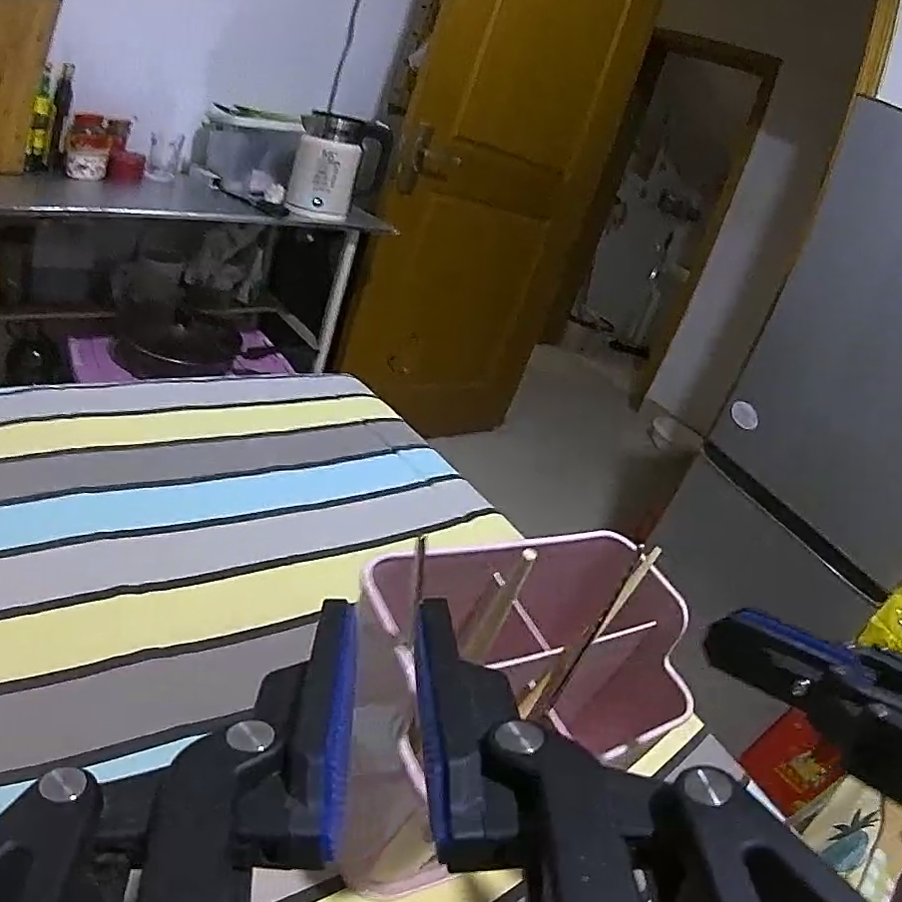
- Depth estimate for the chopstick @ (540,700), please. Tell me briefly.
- 23.4 cm or so.
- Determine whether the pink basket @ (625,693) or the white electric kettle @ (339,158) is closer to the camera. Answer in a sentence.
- The pink basket sits closer.
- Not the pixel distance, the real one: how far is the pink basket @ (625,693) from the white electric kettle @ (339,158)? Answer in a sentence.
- It's about 121.3 cm.
